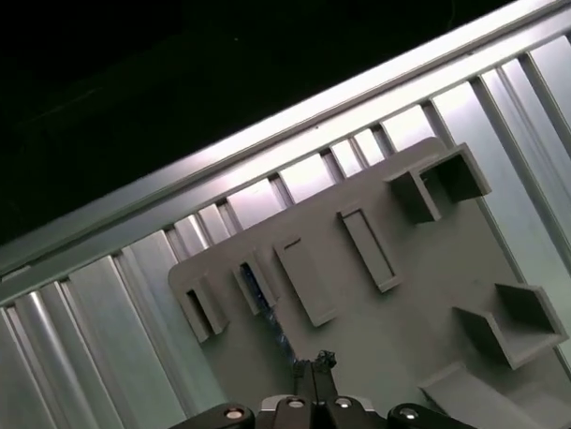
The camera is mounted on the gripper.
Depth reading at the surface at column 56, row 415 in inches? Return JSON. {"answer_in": 9.5}
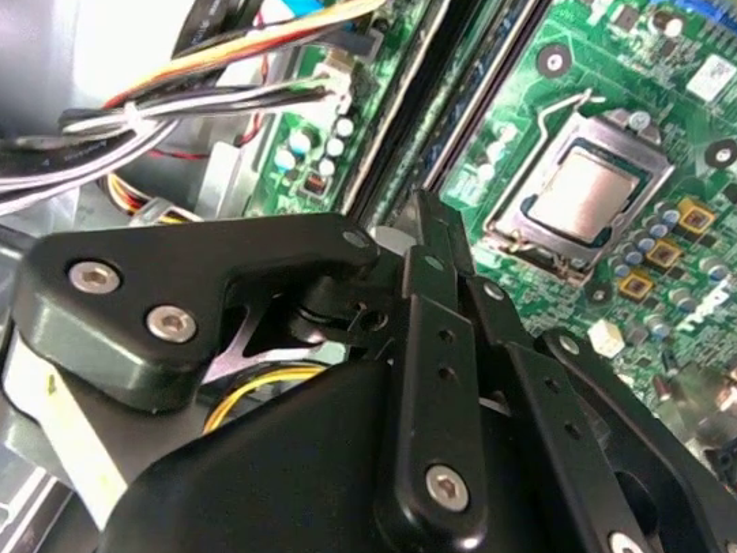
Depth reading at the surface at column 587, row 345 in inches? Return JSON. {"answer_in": 5.0}
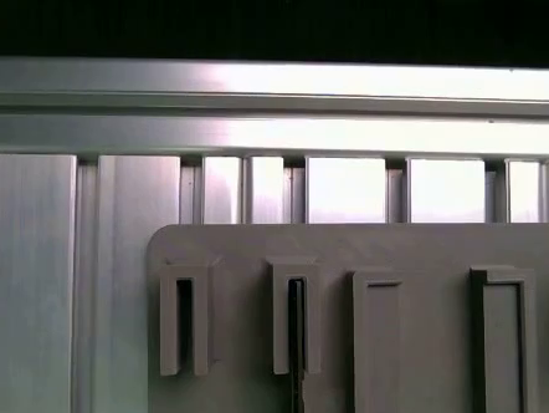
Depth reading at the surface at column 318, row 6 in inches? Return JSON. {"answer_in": 39.7}
